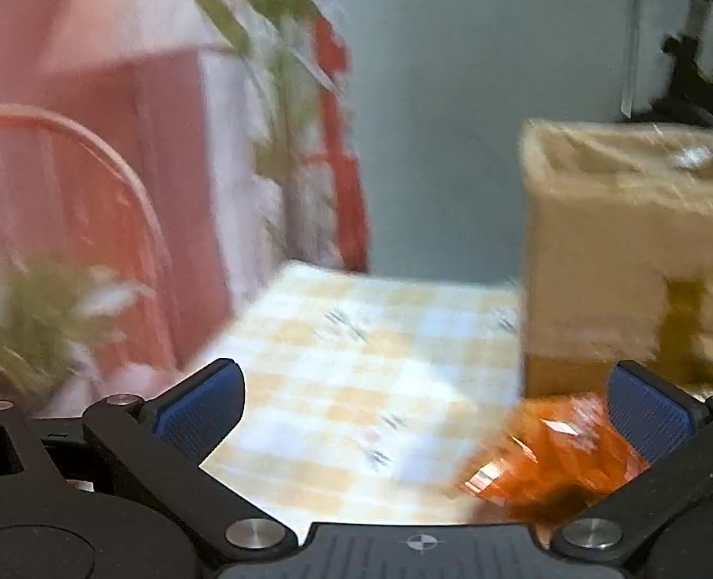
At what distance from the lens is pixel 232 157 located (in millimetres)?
667

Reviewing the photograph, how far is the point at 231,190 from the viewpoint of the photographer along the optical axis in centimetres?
67.8

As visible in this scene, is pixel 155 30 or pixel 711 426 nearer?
pixel 711 426

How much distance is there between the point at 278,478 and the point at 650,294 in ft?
1.02

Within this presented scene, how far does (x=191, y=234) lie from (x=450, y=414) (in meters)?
0.34

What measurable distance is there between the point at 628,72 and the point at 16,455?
6.317 ft

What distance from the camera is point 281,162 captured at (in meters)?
0.77

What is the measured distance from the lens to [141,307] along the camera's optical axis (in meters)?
0.55

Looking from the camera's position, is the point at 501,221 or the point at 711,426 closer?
the point at 711,426

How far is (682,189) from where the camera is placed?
30.9cm

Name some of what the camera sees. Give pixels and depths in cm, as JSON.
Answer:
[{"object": "orange packet", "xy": [551, 458], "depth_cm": 31.5}, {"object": "lined cardboard box", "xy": [703, 263], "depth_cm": 32.5}, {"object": "checked table", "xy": [376, 362], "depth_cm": 56.2}]

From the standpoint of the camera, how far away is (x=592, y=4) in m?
1.45

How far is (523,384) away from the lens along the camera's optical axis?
416mm

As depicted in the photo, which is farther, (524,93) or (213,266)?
(524,93)

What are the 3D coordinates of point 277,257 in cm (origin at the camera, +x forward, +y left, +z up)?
(80.3, 11.2, 4.4)

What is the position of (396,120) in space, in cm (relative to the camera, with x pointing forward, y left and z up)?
(128.6, -9.0, 39.3)

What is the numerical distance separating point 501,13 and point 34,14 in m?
1.25

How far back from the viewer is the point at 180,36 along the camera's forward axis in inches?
21.02
